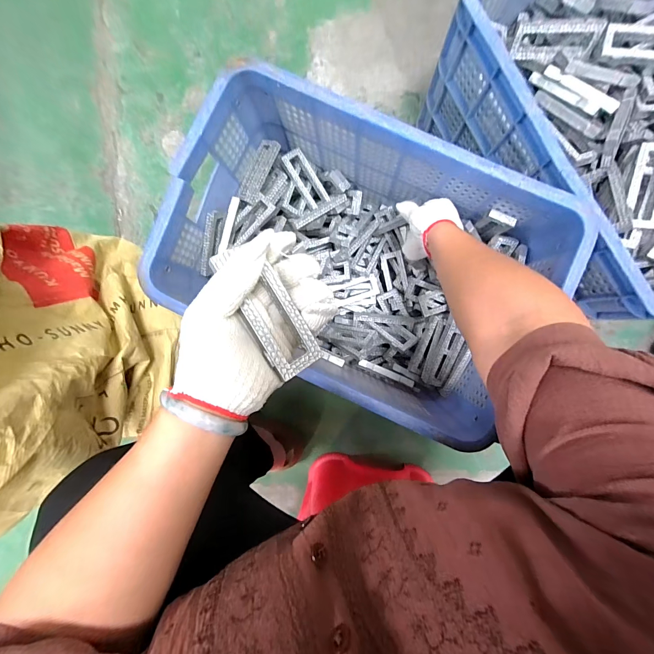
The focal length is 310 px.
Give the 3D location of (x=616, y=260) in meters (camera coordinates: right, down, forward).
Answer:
(0.363, -0.083, 0.390)

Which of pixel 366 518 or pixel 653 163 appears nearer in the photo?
pixel 366 518

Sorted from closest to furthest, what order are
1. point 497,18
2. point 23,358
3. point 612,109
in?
point 23,358 → point 612,109 → point 497,18

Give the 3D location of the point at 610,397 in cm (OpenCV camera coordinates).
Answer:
(16.8, 4.2, 18.5)

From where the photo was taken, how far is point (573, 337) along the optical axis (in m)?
0.225

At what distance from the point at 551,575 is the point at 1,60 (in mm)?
1285

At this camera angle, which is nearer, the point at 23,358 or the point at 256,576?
the point at 256,576

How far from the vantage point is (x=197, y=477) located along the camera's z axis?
0.718ft

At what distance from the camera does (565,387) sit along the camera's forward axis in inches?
7.84

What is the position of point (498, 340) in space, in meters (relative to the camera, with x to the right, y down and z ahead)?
(0.149, 0.012, 0.272)

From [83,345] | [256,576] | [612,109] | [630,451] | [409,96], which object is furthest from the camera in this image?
[409,96]

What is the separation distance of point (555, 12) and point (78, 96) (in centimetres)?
94.3

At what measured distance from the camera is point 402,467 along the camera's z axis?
679 millimetres

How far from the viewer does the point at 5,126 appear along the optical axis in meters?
0.737

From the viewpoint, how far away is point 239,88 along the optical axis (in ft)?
1.420

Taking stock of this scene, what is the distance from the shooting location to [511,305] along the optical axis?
0.269m

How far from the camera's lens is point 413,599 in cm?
16.2

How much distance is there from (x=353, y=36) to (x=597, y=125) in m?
0.529

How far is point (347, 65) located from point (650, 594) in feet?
2.868

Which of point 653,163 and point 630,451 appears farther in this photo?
point 653,163

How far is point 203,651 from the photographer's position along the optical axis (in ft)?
0.501

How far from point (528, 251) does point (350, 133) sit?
33.3 cm

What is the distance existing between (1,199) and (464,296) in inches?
41.46
